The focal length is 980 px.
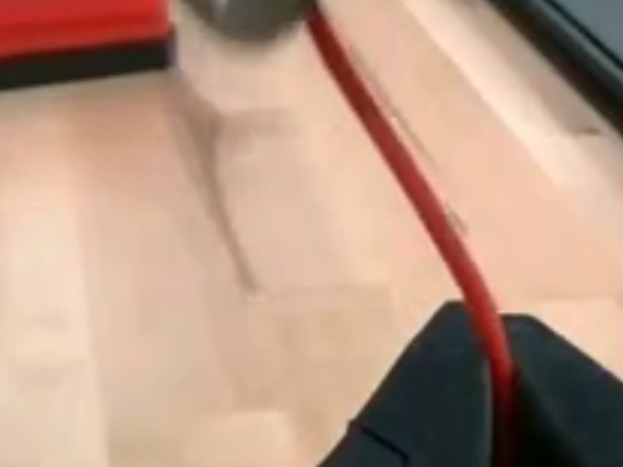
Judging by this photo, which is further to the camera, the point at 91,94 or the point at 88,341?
the point at 91,94

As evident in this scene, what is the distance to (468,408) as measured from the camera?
7.9 cm

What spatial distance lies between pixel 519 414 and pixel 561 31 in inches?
15.85

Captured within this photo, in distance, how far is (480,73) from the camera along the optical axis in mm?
440

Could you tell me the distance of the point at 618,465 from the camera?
69 mm

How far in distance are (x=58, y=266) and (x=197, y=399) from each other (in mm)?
64

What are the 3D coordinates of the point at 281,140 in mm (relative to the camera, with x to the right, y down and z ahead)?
(-10, -35, 364)

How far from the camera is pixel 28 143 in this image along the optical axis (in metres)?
0.337

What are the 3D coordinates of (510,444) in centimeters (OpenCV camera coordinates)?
(1.8, 1.9, 8.9)

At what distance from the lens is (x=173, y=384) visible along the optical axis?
0.254m

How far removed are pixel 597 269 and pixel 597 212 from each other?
0.037 meters

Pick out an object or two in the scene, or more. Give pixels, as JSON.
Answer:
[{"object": "thin red cord", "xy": [404, 176]}]

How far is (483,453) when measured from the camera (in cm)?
7.3

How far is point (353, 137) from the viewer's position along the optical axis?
0.374 meters

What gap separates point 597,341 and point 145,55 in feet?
0.680

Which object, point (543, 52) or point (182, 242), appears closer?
point (182, 242)

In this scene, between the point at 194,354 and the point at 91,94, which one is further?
the point at 91,94

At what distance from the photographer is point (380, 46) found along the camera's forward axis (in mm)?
448
